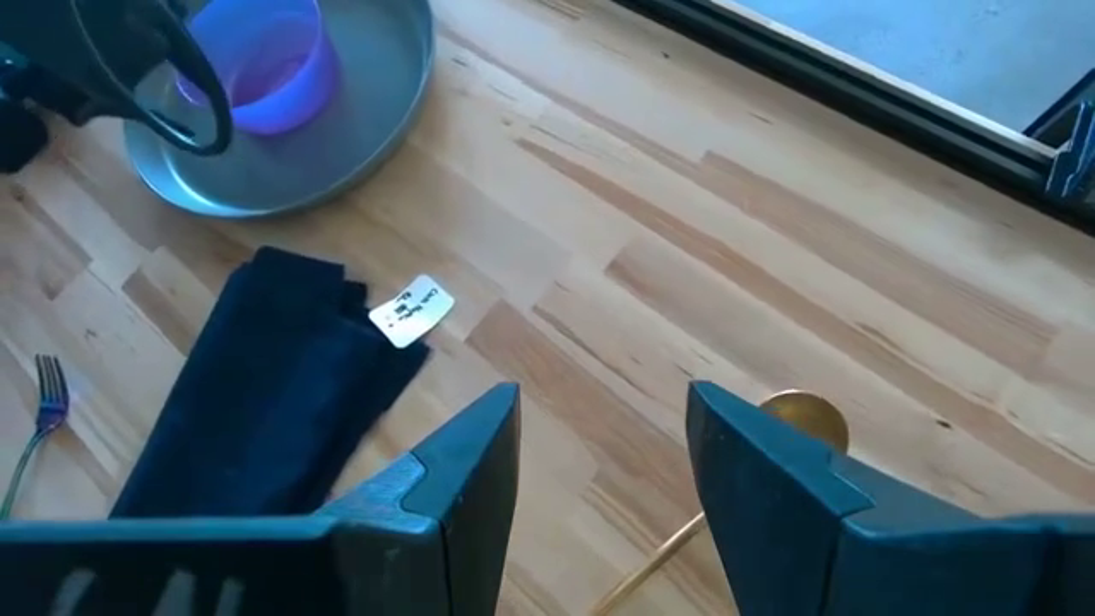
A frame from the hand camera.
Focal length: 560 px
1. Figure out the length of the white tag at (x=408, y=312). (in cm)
About 5 centimetres, I think.
